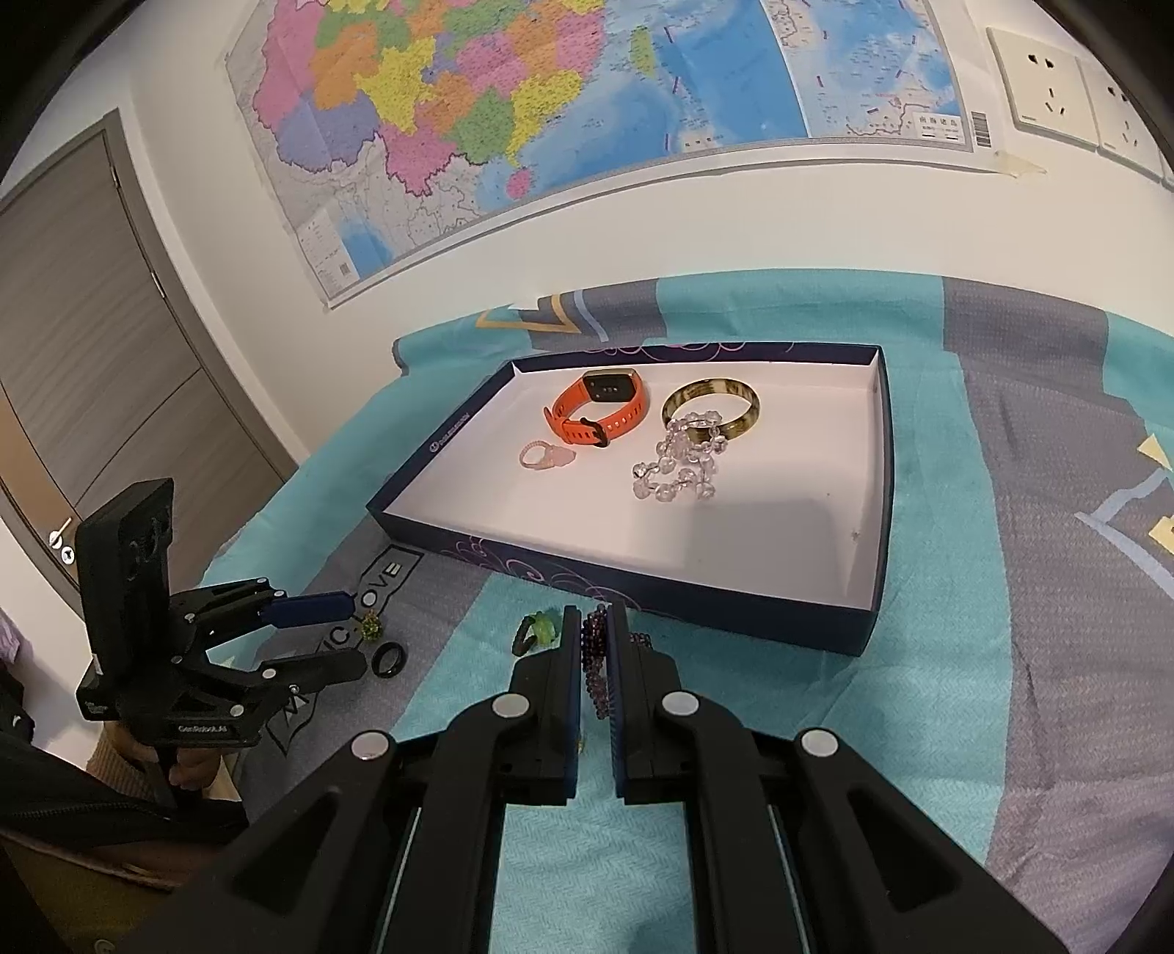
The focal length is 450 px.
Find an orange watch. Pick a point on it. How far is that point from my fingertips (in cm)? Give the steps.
Where the fingertips would meet: pixel (593, 632), depth ≈ 12.9 cm
Orange watch: pixel (609, 385), depth ≈ 31.0 cm
Forward = object depth − fingertip depth = 31.0 − 12.9 = 18.1 cm
Right of the fingertips ≈ 1.3 cm
Down from the fingertips ≈ -12.3 cm
Total distance = √(forward² + right² + down²) = √(18.1² + 1.3² + (-12.3)²) = 21.9 cm
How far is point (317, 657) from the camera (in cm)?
17.7
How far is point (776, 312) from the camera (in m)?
0.325
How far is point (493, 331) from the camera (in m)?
0.500
